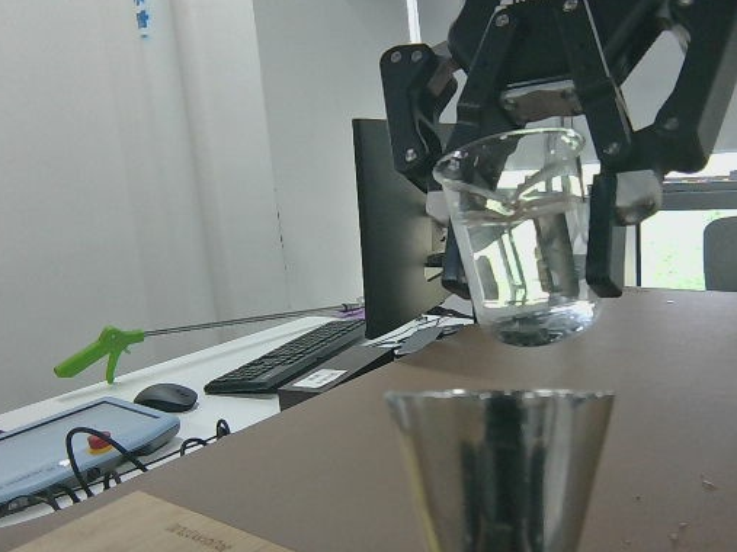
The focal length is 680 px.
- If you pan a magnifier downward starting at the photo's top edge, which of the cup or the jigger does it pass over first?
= the cup
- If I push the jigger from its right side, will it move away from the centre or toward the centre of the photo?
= toward the centre
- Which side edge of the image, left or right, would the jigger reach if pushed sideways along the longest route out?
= left
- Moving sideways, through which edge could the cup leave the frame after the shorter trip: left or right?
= right
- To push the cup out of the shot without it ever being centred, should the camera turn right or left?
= left
